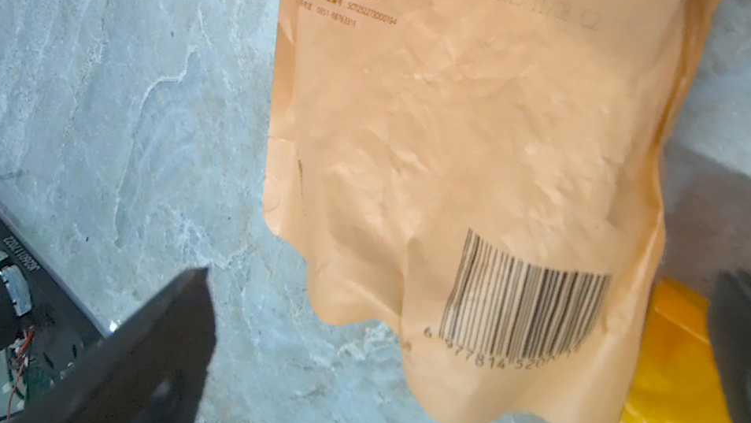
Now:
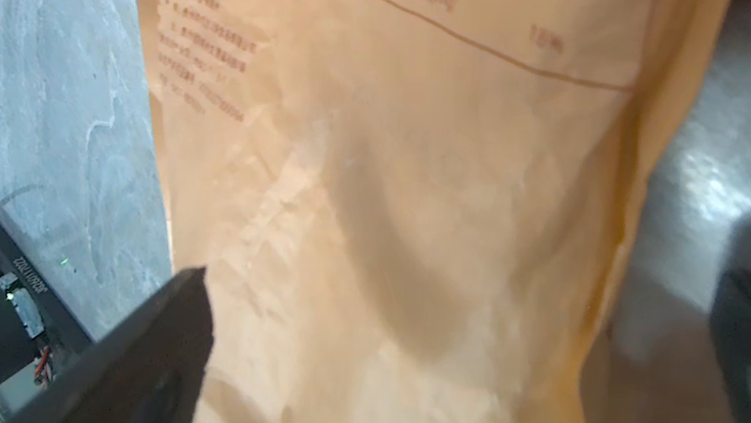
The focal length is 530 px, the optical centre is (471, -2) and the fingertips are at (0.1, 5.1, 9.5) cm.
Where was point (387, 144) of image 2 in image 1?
[531, 19]
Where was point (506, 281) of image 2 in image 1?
[624, 84]
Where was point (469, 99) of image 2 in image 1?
out of view
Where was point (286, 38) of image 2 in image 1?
out of view
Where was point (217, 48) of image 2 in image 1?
out of view
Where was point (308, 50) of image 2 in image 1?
out of view
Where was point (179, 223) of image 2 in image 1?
[319, 114]
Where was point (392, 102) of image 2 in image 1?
out of view
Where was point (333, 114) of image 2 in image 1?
[478, 12]
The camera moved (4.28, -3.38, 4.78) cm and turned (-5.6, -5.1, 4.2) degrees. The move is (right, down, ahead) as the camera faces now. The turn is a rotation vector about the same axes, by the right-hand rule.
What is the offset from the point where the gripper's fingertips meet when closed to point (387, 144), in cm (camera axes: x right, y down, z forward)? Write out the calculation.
In image 1: (531, 19)
Lens distortion: small
Without the rotation = (531, 19) rotated by (5.6, 5.1, -4.2) degrees = (579, -39)
Disparity in x = 579 − 387 = 192 px
Pixels from centre = 579 − 471 = 108 px
Depth = (focal length × move right − pixels from centre × move ahead) / disparity = (530 × 4.28 − 108 × 4.78) / 192 = (2268.4 − 516.24) / 192 = 1752.16 / 192 = 9.1 cm
Right of the camera ≈ -1.4 cm
Down from the camera ≈ 2.3 cm
From the fingertips = (right, down, depth) − fingertips = (-1.4, 2.3, 9.1) − (0.1, 5.1, 9.5) = (-1.5, -2.8, -0.4) cm
Is that point where the fingertips would close? no
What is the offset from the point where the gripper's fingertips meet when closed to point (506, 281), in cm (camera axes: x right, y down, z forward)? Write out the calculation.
In image 1: (624, 84)
Lens distortion: small
Without the rotation = (624, 84) rotated by (5.6, 5.1, -4.2) degrees = (679, 20)
Disparity in y = 20 − 281 = -261 px
Pixels from centre = 20 − (-2) = 22 px
Depth = (focal length × move down − pixels from centre × move ahead) / disparity = (530 × (-3.38) − 22 × 4.78) / (-261) = (-1791.4 − 105.16) / (-261) = -1896.56 / (-261) = 7.3 cm
Right of the camera ≈ 0.5 cm
Down from the camera ≈ 3.6 cm
From the fingertips = (right, down, depth) − fingertips = (0.5, 3.6, 7.3) − (0.1, 5.1, 9.5) = (0.4, -1.5, -2.2) cm
Is that point where the fingertips would close? no
